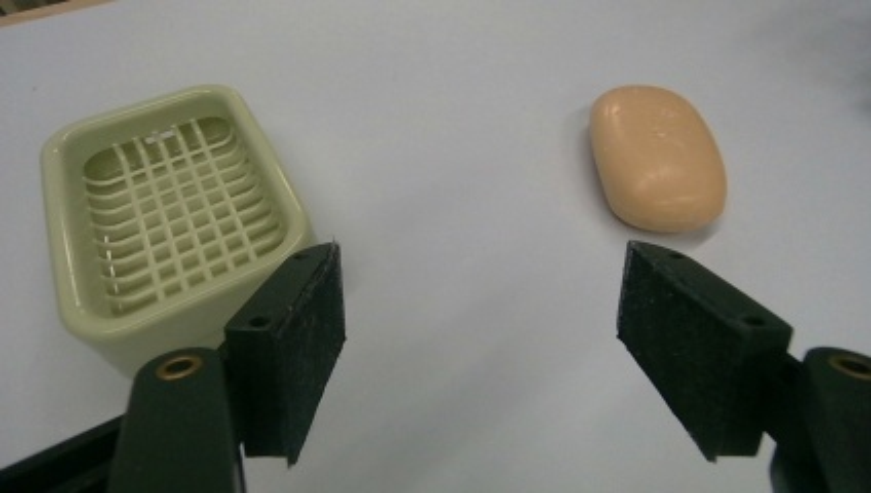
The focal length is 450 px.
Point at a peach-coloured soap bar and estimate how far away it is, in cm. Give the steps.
Position in the image: (654, 146)
Opposite edges: (598, 172), (714, 143)
Size in the image = √((714 − 598)² + (172 − 143)²) = 120 px
Real size ≈ 5.4 cm
Depth = focal length × real size / size in the image = 450 × 5.4 / 120 = 20.2 cm
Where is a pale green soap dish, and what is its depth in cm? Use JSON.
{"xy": [177, 218], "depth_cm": 19.1}
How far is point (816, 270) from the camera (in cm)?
19.2
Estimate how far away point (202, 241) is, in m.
0.182
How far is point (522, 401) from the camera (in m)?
0.158
